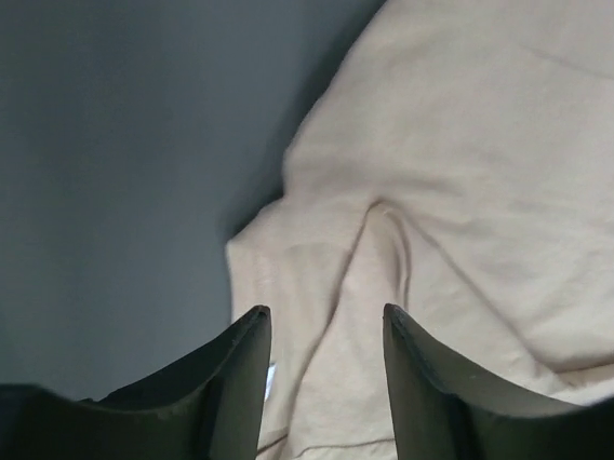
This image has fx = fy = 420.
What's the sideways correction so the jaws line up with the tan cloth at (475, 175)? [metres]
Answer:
0.078 m to the right.
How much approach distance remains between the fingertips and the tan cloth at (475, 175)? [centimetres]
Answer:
Around 9.7 cm.
